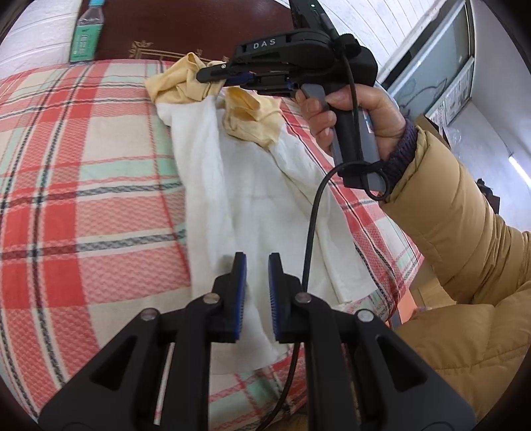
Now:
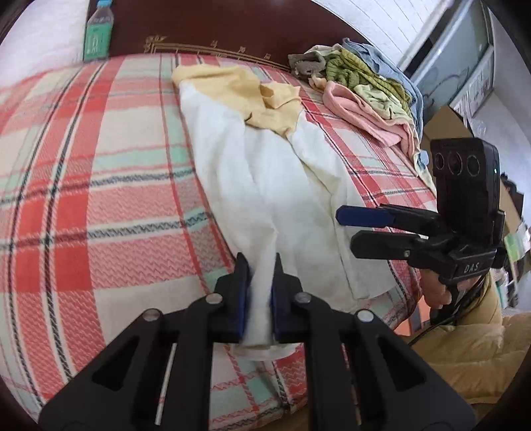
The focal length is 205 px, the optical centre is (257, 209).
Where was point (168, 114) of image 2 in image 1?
[154, 124]
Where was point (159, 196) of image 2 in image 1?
[149, 208]
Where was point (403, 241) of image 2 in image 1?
moved
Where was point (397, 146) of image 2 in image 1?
hidden
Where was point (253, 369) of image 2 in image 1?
[252, 374]
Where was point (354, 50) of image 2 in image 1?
hidden
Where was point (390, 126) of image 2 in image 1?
hidden
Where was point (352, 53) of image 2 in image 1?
hidden
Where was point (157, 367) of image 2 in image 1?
on the gripper
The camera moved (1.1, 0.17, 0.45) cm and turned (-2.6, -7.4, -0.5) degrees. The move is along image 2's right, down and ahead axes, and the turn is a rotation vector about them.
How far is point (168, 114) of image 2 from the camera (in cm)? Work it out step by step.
In image 1: (154, 124)
Lens distortion: too large to triangulate
Depth by eye ≈ 17.5 cm
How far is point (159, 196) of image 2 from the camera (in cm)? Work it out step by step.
In image 1: (149, 208)
Lens distortion: too large to triangulate
Depth by eye ≈ 13.1 cm
